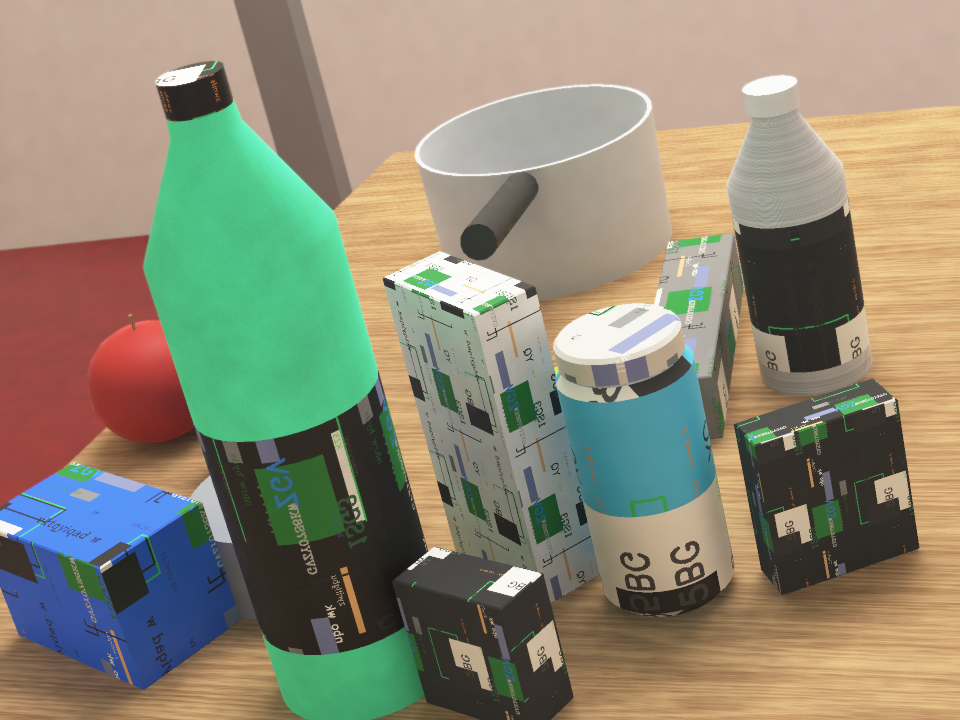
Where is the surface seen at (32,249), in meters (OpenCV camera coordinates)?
(-1.067, -0.263, 4.508)

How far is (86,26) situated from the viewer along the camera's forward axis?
4199 millimetres

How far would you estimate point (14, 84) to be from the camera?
14.190ft

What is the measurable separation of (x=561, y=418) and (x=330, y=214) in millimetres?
167

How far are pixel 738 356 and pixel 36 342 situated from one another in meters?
3.001

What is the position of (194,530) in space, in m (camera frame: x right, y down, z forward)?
(-0.147, 0.088, 0.971)

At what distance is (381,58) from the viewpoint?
158.58 inches

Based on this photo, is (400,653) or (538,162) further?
(538,162)

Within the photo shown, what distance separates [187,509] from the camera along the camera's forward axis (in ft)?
3.172

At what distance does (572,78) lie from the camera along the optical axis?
392.4 cm

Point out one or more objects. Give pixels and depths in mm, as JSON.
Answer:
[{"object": "box", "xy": [493, 417], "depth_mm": 909}]

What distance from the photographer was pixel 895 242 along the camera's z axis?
49.22 inches

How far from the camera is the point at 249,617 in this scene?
1002mm

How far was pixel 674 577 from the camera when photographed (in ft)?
2.955

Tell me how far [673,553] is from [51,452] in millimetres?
2686

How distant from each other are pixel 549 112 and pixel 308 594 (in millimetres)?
629

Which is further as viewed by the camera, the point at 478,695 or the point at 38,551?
the point at 38,551

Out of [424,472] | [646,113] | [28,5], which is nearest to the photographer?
[424,472]
